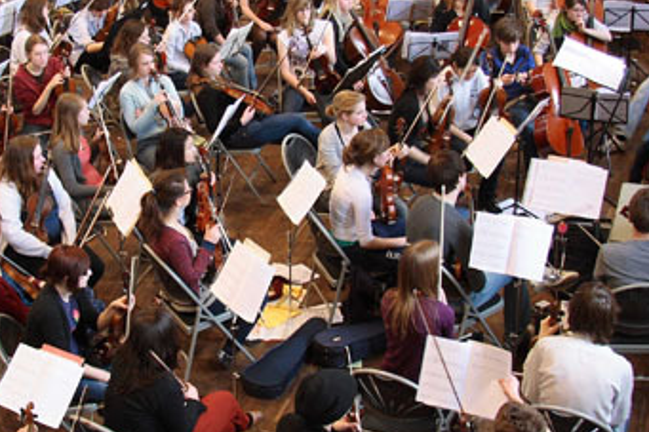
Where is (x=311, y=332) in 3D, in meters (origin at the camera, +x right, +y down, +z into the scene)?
(-0.08, 0.62, 6.18)

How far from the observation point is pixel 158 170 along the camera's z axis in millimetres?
6241

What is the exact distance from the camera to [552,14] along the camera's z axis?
9004 millimetres

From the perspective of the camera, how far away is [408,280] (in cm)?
491

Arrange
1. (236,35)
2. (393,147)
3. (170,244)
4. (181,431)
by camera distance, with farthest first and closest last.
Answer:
1. (236,35)
2. (393,147)
3. (170,244)
4. (181,431)

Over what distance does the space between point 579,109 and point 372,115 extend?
1383 mm

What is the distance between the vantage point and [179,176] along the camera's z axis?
17.7 feet

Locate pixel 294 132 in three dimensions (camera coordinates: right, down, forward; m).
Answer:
(-0.21, -0.56, 7.65)

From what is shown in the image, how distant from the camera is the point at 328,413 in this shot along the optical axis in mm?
4085

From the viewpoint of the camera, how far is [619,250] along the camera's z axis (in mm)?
5550

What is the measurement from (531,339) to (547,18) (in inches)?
152

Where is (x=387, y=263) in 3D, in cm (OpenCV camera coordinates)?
(32, 25, 607)

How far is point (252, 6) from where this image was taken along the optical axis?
30.4ft

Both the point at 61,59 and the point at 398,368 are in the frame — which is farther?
the point at 61,59

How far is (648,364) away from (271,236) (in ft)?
8.10

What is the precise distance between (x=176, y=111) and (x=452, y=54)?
186 cm

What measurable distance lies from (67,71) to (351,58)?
84.3 inches

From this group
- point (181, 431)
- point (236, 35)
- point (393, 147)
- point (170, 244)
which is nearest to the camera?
point (181, 431)

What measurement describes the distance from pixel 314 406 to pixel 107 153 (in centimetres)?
395

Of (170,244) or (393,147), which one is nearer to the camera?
(170,244)

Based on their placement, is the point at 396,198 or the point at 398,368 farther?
the point at 396,198

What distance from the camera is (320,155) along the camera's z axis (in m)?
6.53

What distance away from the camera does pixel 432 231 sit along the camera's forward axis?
5.65 m
